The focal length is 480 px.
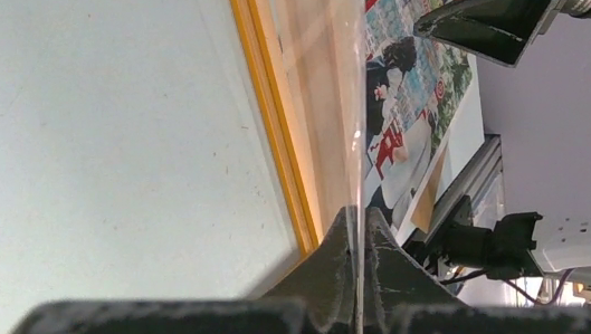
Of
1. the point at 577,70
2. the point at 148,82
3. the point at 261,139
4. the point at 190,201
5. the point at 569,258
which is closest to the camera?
the point at 148,82

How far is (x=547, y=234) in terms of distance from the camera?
58.3cm

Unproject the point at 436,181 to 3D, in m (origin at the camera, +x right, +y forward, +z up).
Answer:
(0.204, 0.677, -0.021)

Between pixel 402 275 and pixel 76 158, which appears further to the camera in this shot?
pixel 76 158

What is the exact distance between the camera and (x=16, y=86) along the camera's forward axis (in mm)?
267

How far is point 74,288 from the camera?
0.296m

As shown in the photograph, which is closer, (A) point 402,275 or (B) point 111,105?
(A) point 402,275

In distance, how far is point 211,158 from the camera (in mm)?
365

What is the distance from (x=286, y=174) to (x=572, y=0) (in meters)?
0.262

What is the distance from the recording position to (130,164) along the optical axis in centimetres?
31.7

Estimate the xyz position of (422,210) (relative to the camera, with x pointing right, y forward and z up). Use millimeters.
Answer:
(176, 646, -60)

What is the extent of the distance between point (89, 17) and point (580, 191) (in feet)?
2.909

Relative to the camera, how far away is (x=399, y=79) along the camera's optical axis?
57.1cm

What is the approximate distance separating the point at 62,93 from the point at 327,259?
0.235 meters

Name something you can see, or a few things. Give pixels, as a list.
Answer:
- clear thin pane [353,55]

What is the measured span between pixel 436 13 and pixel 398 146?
0.897 feet

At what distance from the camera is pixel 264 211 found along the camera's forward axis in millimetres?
410

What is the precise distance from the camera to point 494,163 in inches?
35.11
